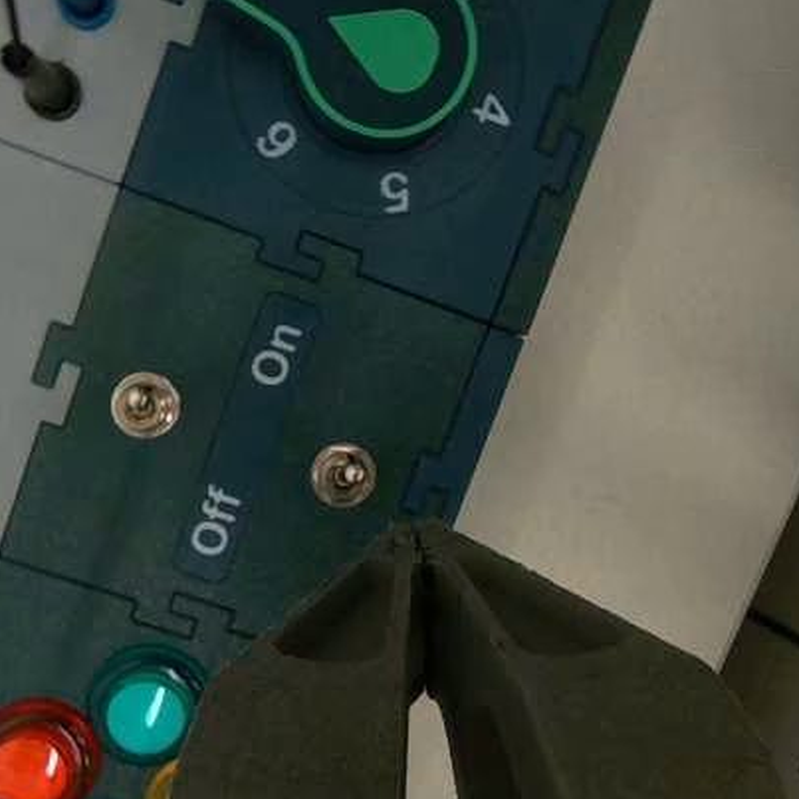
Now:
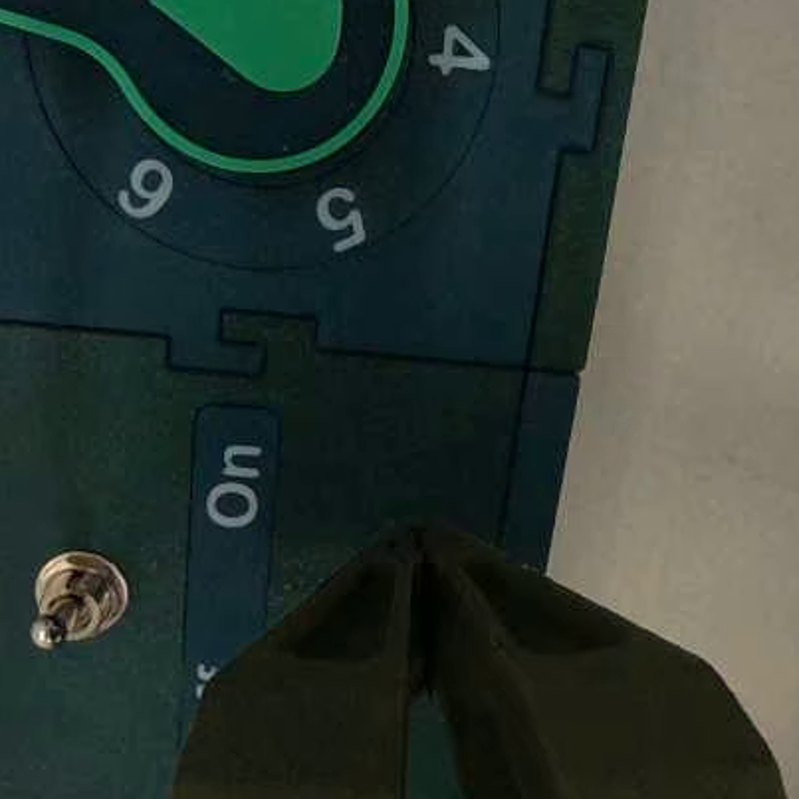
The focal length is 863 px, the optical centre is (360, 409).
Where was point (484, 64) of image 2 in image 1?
[506, 122]
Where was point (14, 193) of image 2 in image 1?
[193, 120]
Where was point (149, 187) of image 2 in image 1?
[279, 139]
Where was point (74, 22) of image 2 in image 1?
[281, 19]
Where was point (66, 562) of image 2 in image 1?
[141, 379]
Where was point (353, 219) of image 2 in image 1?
[403, 194]
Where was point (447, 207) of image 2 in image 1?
[462, 204]
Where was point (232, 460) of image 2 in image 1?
[279, 336]
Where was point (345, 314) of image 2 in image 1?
[381, 255]
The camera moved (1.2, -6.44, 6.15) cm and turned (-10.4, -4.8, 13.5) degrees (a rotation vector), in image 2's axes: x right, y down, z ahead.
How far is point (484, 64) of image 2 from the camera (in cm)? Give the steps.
Match in image 1: (506, 122)
Lens distortion: small
Corrected for the turn = (506, 122) rotated by (10.4, 4.8, -13.5) degrees = (499, -109)
Disparity in y = -109 - 64 = -173 px
Pixels from centre = -109 - 409 = -518 px
Depth = (focal length * move down - pixels from centre * move ahead) / disparity = (863 * (-6.44) - (-518) * 6.15) / (-173) = (-5557.72 - (-3185.7)) / (-173) = -2372.02 / (-173) = 13.7 cm
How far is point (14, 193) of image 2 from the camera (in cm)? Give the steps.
Match in image 1: (193, 120)
Lens distortion: small
Corrected for the turn = (193, 120) rotated by (10.4, 4.8, -13.5) degrees = (171, -16)
Disparity in y = -16 - 193 = -209 px
Pixels from centre = -16 - 409 = -425 px
Depth = (focal length * move down - pixels from centre * move ahead) / disparity = (863 * (-6.44) - (-425) * 6.15) / (-209) = (-5557.72 - (-2613.75)) / (-209) = -2943.97 / (-209) = 14.1 cm
